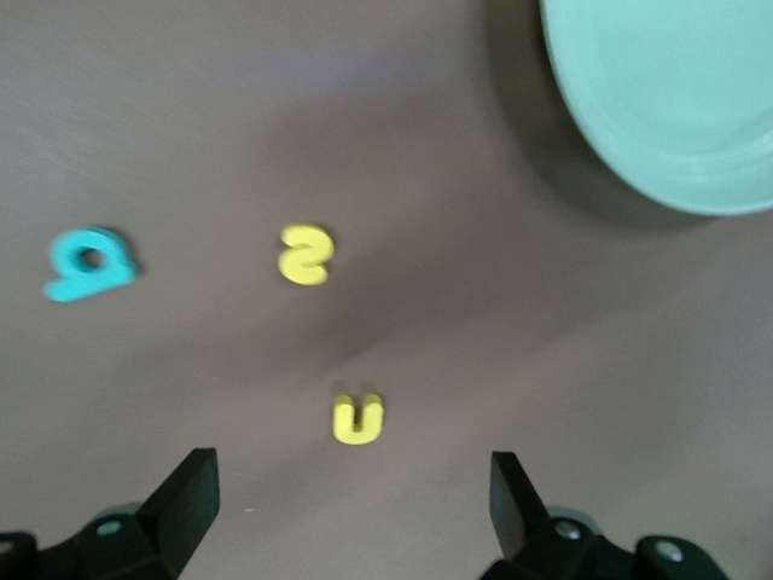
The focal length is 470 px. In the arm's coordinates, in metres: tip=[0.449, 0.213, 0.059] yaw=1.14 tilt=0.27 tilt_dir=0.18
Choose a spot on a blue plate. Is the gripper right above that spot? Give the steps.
Blue plate: pixel (664, 79)
Spot straight below the gripper: (343, 371)
Offset right in the picture ≈ 0.141 m
Offset up in the picture ≈ 0.131 m
Picture right, in the arm's axes = (cos(yaw), sin(yaw)) = (cos(1.14), sin(1.14)) = (0.418, 0.909)
Picture up, in the arm's axes = (-sin(yaw), cos(yaw)) = (-0.909, 0.418)
Move = offset right × picture right + offset up × picture up = 0.141 × (0.418, 0.909) + 0.131 × (-0.909, 0.418) = (-0.060, 0.183) m
Target = tip + move = (0.449, 0.213) + (-0.060, 0.183) = (0.389, 0.396) m
Distance to move = √((-0.060)² + 0.183²) = 0.193 m
Lined up (within 0.02 m)? 0.193 ≥ 0.02, so no
